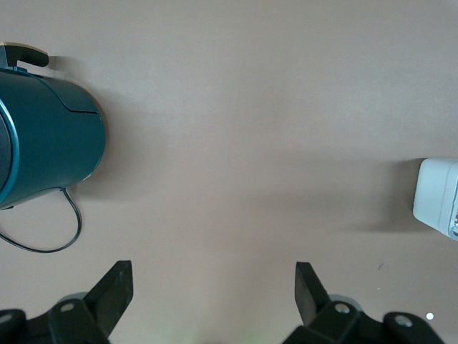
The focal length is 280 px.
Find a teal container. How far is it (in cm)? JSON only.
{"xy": [46, 140], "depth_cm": 40.8}
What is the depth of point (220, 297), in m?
0.672
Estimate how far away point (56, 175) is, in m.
0.460
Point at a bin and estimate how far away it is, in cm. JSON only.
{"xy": [436, 197], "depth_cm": 54.6}
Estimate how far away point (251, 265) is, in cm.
65.7
